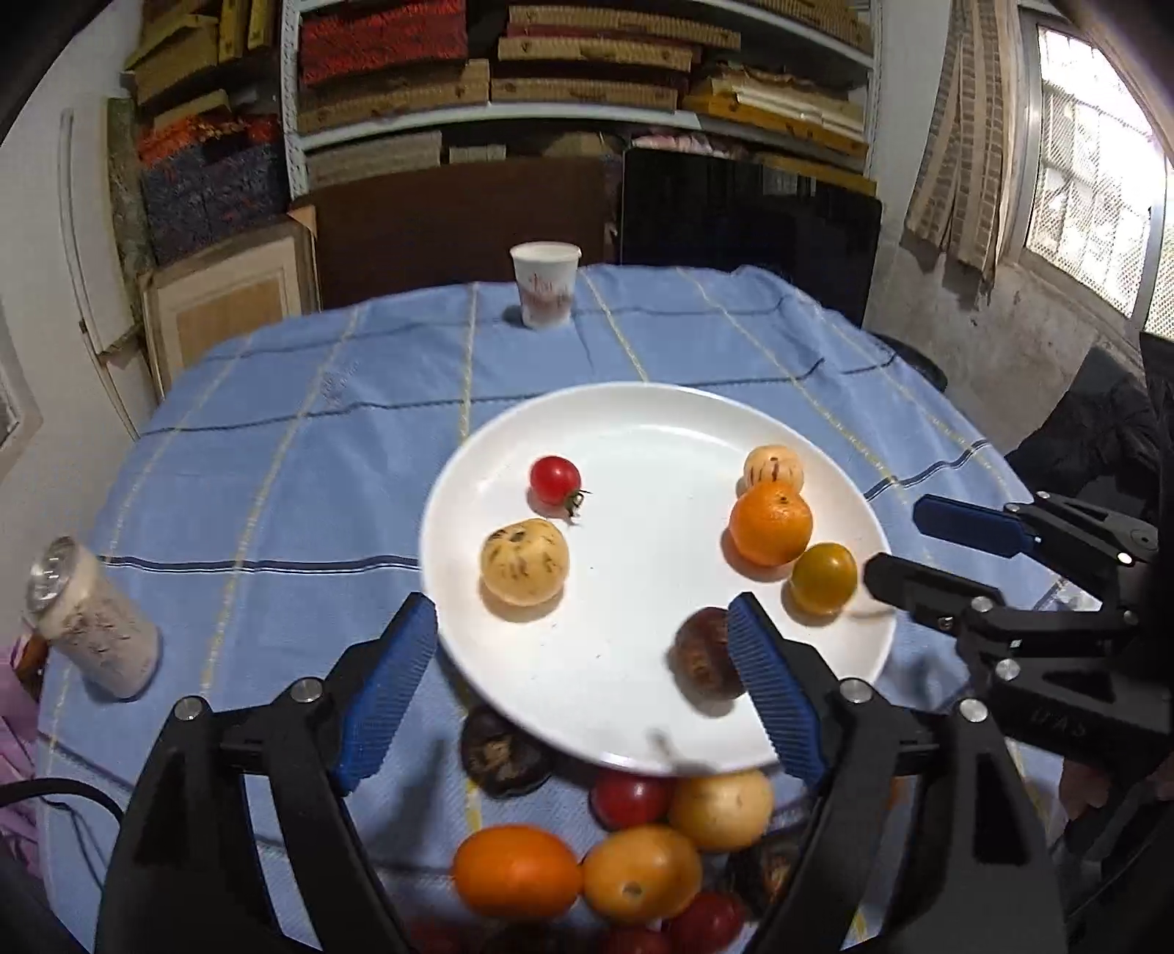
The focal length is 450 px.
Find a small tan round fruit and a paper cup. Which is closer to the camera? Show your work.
Small tan round fruit: pixel (523, 558), depth: about 19.2 cm
Paper cup: pixel (544, 269), depth: about 41.3 cm
Depths: 19.2 < 41.3
Closer to the camera: small tan round fruit
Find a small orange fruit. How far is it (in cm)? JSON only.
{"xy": [768, 518], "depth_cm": 21.9}
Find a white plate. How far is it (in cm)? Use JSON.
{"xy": [580, 674], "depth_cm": 19.0}
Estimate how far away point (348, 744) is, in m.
0.062
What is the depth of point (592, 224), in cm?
113.4
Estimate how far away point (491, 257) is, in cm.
112.4
